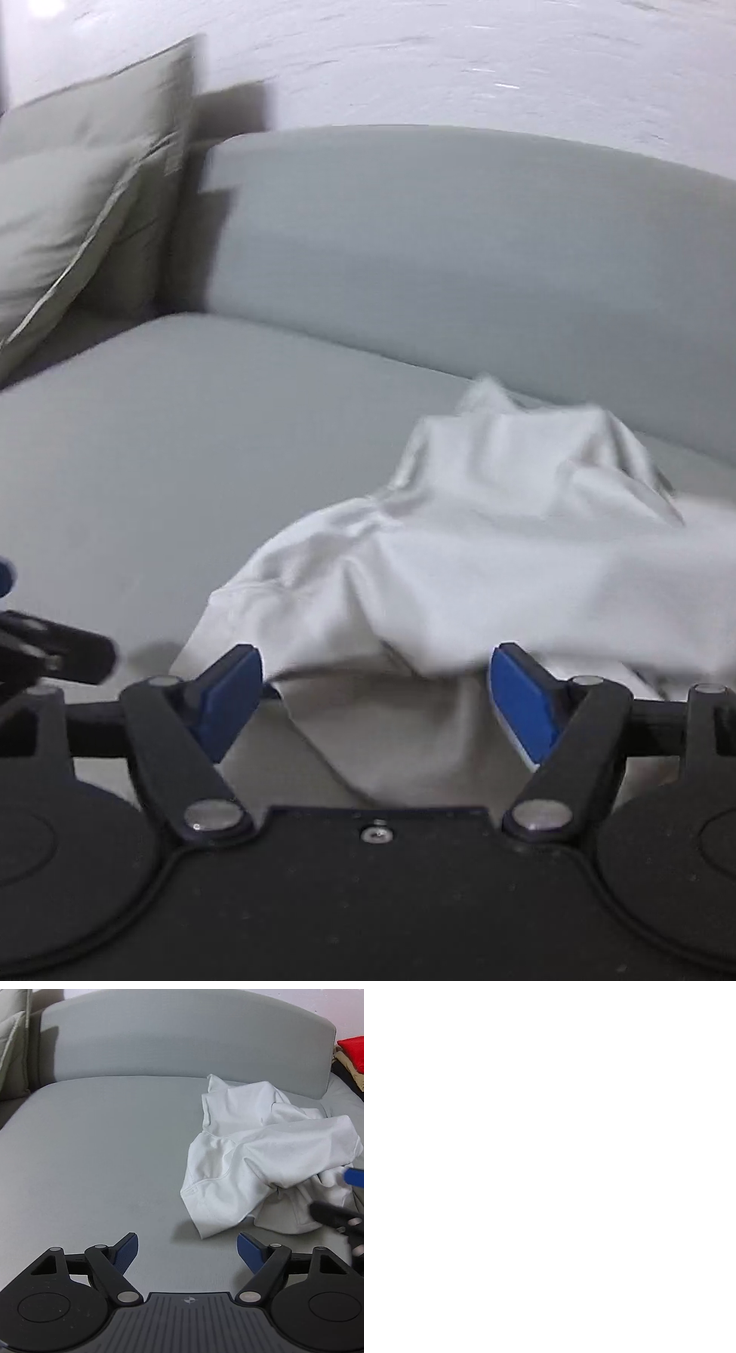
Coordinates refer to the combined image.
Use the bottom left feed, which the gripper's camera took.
> Which one is deeper in the image, the crumpled white shirt at 256,1157 or the grey sofa seat at 91,1157?
(1) the crumpled white shirt
(2) the grey sofa seat
2
> Which one is deeper in the image, the spot at pixel 352,1126 or the spot at pixel 172,1279?
(1) the spot at pixel 352,1126
(2) the spot at pixel 172,1279
1
> Which one is deeper in the image, the spot at pixel 304,1114 or the spot at pixel 69,1204?
(1) the spot at pixel 69,1204
(2) the spot at pixel 304,1114
2
> Which one is deeper in the image, the spot at pixel 332,1042 or the spot at pixel 87,1147?
(1) the spot at pixel 87,1147
(2) the spot at pixel 332,1042
2
> If I'm looking through this camera, how far away is the spot at pixel 300,1207?
(1) 8.5 inches
(2) 16.1 inches
1
> How far from the crumpled white shirt at 256,1157 is the spot at pixel 332,1042?
(1) 51.8 inches
(2) 30.3 inches
(3) 17.7 inches
3
